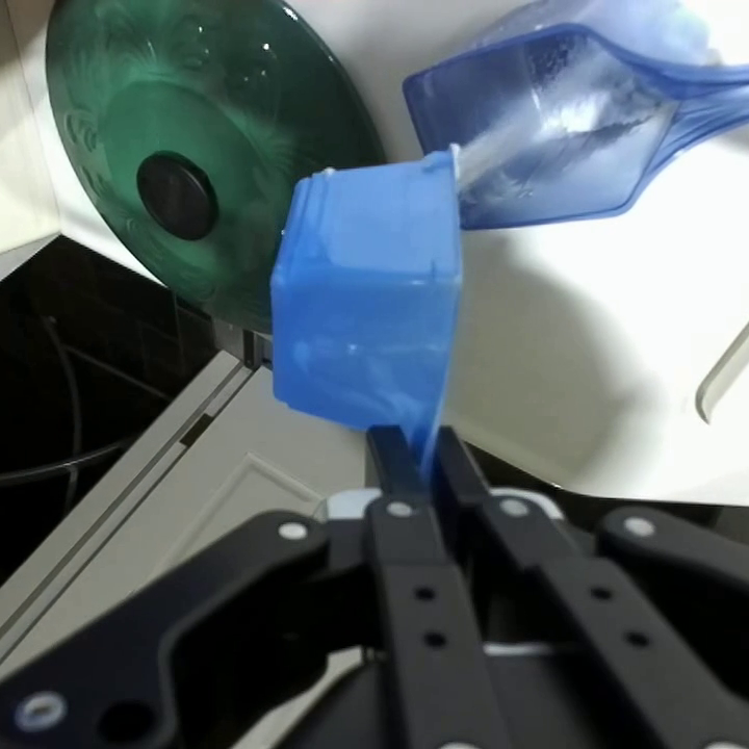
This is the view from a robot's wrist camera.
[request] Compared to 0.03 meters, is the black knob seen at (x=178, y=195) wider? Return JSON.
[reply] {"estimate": true}
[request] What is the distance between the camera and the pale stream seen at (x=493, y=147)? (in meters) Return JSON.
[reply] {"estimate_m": 0.27}
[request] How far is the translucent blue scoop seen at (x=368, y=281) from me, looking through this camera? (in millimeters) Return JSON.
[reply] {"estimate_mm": 156}
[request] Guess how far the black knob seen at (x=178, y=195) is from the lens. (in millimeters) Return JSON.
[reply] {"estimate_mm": 426}
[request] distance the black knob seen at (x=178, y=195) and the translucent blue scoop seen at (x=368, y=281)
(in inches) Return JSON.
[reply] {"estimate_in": 11}
